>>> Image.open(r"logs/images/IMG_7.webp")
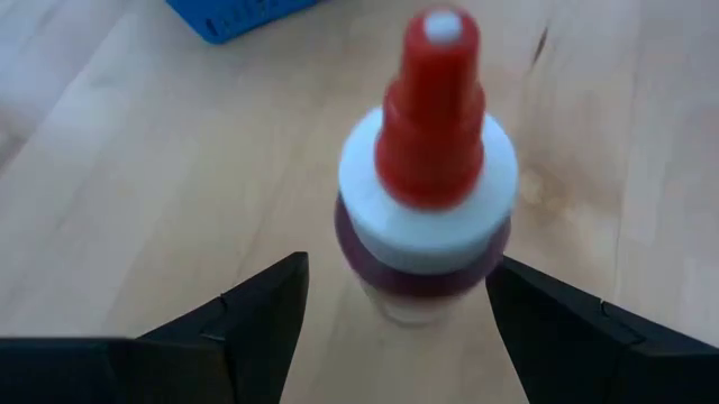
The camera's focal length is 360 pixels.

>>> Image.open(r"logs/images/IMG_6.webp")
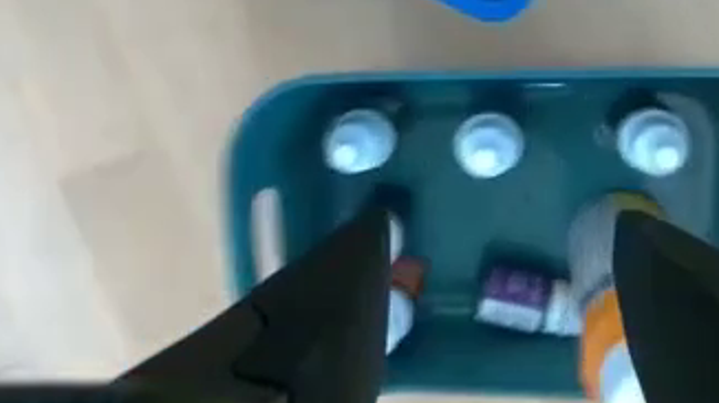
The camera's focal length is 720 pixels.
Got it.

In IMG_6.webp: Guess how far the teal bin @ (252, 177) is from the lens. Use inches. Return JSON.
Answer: {"value_in": 7.7}
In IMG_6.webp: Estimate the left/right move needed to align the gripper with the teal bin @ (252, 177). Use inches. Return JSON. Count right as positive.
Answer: {"right_in": -2.5}
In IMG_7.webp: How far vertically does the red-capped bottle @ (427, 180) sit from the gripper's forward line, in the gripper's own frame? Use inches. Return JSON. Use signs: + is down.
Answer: {"down_in": -1.6}
